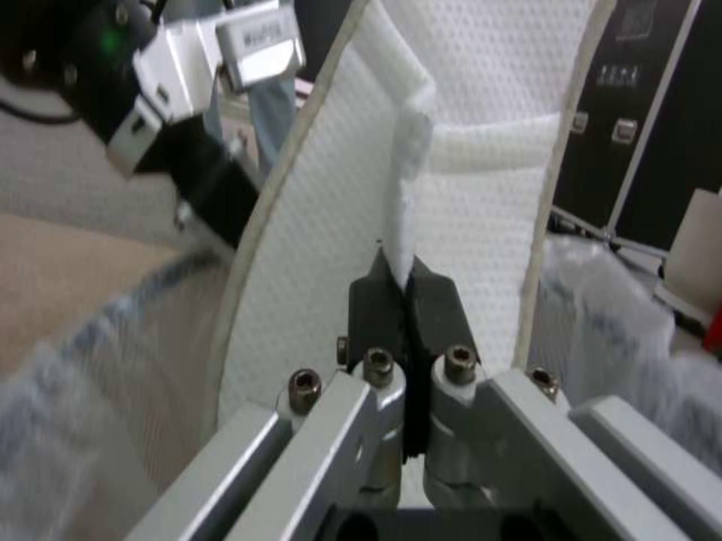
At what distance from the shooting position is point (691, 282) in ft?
5.503

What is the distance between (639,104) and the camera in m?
2.133

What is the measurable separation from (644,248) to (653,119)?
0.654 meters

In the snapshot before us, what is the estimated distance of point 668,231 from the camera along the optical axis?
238.5 cm

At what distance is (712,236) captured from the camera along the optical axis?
1610 millimetres

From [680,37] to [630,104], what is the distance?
1.014ft

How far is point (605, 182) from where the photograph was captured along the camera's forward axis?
231.9 cm

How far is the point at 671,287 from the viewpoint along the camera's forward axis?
5.759ft

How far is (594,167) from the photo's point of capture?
7.861 feet

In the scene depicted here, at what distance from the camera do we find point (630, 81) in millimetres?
2189

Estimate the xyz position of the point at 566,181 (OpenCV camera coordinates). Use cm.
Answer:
(145.4, -47.5, 255.2)

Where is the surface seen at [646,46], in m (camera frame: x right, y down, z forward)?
(1.680, -0.992, 2.114)

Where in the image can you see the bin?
(603, 319)
